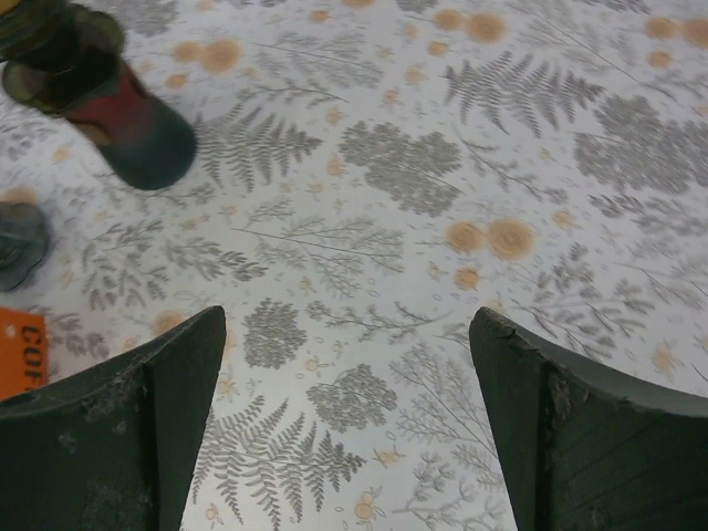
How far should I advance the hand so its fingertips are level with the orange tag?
Roughly 116 millimeters ahead of the tips.
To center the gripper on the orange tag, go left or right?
Hmm, left.
